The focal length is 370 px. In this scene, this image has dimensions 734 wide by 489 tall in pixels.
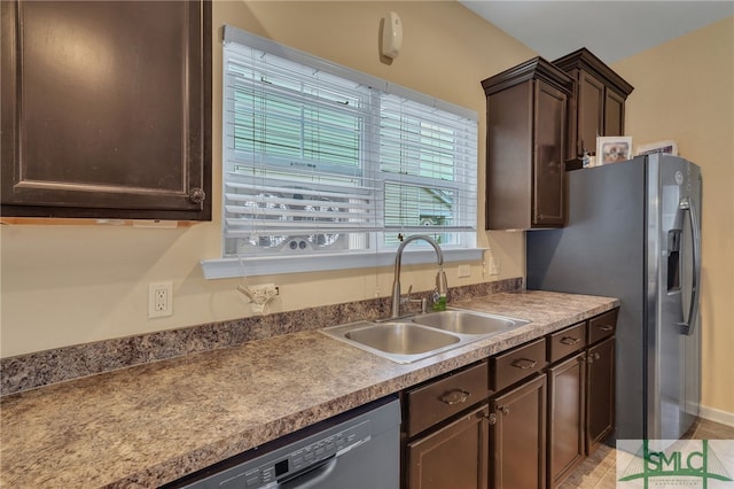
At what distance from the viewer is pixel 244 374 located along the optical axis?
1.09 meters

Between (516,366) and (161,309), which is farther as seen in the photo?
(516,366)

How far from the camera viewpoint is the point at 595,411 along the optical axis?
210 cm

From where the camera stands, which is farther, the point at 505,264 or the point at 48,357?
the point at 505,264

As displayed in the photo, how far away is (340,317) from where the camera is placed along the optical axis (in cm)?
169

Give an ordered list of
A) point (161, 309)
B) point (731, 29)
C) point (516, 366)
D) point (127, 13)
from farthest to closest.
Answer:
point (731, 29) > point (516, 366) > point (161, 309) > point (127, 13)

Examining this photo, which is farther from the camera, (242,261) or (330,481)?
(242,261)

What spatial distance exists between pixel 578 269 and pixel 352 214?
164 cm

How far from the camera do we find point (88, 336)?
1.11 m

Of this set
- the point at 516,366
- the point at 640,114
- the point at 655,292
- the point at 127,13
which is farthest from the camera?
the point at 640,114

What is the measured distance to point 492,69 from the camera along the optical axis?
2.55 metres

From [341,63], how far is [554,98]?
1.50 m

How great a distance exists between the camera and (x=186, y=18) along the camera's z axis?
0.96 m

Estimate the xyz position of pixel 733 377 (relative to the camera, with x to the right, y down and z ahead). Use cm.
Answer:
(253, 91, 254)

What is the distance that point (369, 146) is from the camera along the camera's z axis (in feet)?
6.06

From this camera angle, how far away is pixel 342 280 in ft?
5.65

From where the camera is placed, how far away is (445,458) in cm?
123

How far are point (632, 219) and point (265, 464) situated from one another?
2326 millimetres

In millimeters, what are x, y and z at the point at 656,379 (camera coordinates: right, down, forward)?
(1630, 758, 2076)

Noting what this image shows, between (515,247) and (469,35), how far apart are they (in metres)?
1.47

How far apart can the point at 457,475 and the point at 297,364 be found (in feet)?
2.24

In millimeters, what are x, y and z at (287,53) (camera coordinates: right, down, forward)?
(-327, -782, 1512)

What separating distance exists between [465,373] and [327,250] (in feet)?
2.62
